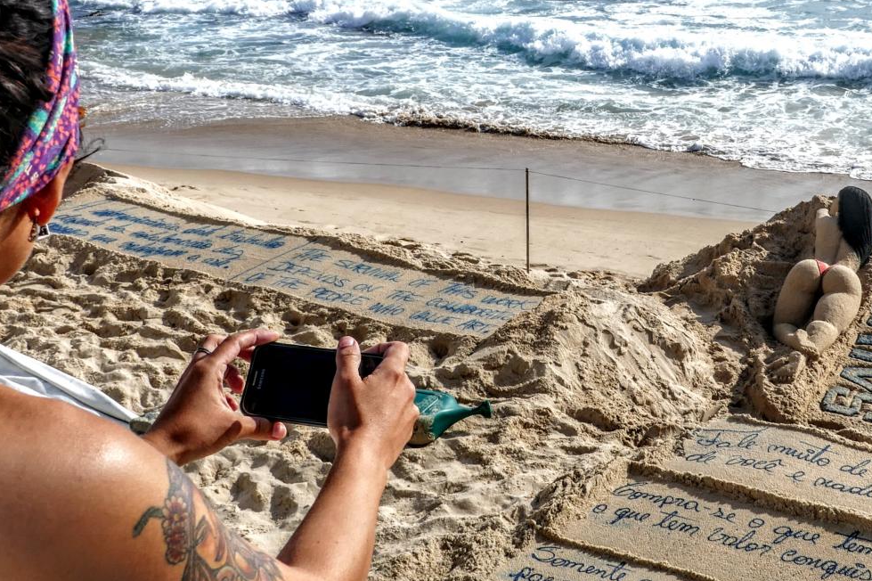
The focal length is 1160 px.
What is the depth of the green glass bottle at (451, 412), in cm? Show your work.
Edge pixels: (418, 418), (490, 417)
Real size ≈ 13.0 cm
Size in the image = √((490 − 418)² + (418 − 417)²) = 72 px
Depth = focal length × real size ÷ size in the image = 1160 × 13.0 ÷ 72 = 209.4 cm
